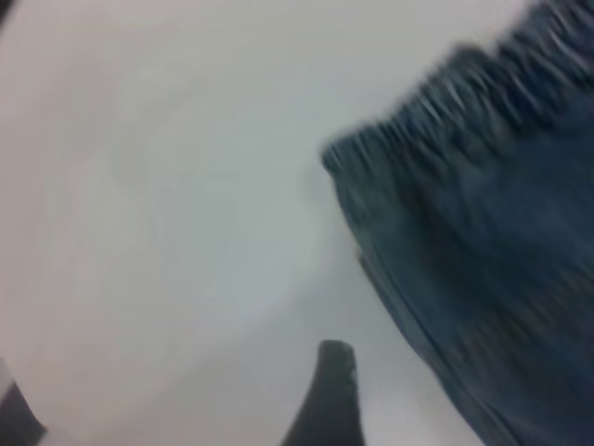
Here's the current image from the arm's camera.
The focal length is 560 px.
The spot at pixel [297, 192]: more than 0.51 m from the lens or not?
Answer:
No.
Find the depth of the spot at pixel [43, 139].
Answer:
About 55.0 cm.
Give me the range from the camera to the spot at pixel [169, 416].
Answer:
About 37.4 cm.
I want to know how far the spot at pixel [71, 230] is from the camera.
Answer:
About 48.9 cm.
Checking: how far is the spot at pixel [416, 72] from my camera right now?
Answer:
About 33.4 cm.
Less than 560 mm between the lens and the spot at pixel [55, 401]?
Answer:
Yes.
